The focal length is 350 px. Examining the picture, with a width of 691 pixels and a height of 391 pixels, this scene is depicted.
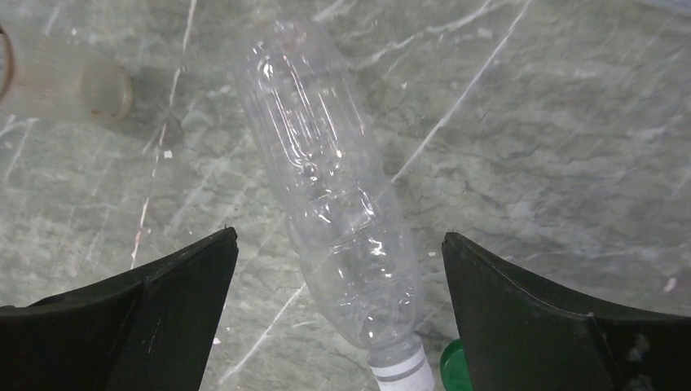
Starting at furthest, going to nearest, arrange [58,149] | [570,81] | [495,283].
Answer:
[58,149] → [570,81] → [495,283]

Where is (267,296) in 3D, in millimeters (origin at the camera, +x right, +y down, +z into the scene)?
(-59, 72, 249)

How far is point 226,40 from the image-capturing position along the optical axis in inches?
9.71

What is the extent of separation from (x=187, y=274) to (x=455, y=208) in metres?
0.160

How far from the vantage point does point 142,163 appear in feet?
0.877

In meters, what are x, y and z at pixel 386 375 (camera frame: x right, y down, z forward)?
(0.018, 0.095, 0.185)

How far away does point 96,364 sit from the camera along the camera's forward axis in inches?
2.75

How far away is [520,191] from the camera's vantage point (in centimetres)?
20.8

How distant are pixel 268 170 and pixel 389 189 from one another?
0.083m

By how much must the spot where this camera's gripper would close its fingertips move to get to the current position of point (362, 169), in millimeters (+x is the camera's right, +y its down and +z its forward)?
(12, -35, 79)

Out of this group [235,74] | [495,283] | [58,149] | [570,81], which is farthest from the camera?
[58,149]

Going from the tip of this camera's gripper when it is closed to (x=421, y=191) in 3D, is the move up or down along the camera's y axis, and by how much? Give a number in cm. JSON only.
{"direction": "up", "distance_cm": 2.0}

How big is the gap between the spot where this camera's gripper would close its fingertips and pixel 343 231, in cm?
8.5

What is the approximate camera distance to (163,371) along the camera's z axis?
9.3 centimetres

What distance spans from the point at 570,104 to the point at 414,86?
9.0cm

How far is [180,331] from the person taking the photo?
0.102 meters

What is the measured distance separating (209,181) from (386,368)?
0.172 m

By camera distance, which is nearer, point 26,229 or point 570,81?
point 570,81

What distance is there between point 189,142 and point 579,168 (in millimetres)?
256

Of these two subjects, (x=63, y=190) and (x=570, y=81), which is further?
(x=63, y=190)

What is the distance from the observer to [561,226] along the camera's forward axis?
0.670 feet

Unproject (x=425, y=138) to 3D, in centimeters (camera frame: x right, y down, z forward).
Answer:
(4.6, -3.4, 21.9)

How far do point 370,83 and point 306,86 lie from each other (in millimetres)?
43

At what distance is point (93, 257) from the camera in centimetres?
28.3

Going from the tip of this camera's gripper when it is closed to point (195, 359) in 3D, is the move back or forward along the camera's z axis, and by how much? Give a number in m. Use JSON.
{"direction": "back", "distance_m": 0.036}

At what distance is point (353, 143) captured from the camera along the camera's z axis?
22.9cm
